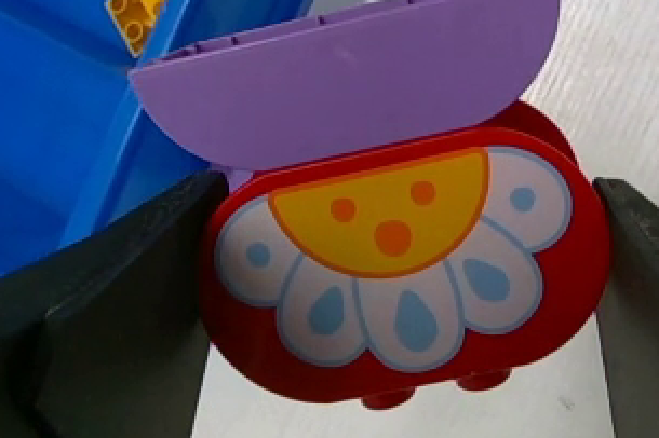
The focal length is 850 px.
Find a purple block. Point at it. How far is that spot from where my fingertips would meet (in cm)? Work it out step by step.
Where the fingertips would meet: at (406, 196), depth ~ 14.9 cm
Purple block: at (433, 61), depth ~ 12.2 cm
Ahead = object depth - fingertip depth = 12.2 - 14.9 = -2.7 cm
Right of the fingertips ~ 0.5 cm
Down from the fingertips ~ -2.2 cm
Straight-line distance = sqrt(ahead**2 + right**2 + down**2) = sqrt((-2.7)**2 + 0.5**2 + (-2.2)**2) = 3.5 cm
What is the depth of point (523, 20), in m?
0.12
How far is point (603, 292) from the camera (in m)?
0.13
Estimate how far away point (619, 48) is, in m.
0.33
